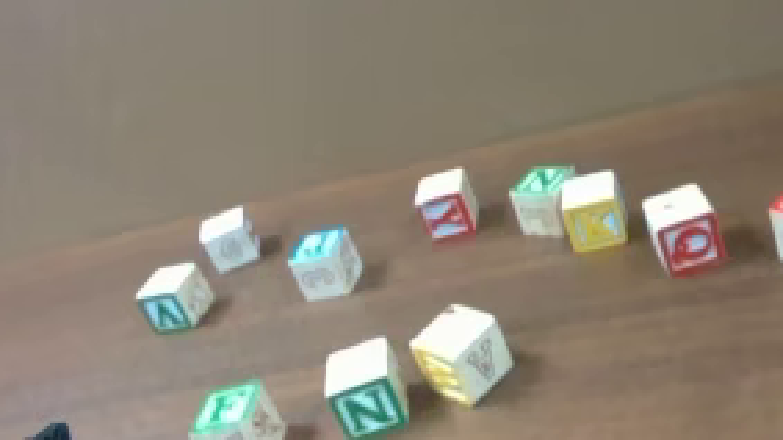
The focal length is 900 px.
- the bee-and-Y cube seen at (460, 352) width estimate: 1.6 inches
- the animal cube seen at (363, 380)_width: 1.3 inches
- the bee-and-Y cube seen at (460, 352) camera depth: 15.6 inches
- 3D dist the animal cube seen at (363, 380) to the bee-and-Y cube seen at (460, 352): 1.8 inches
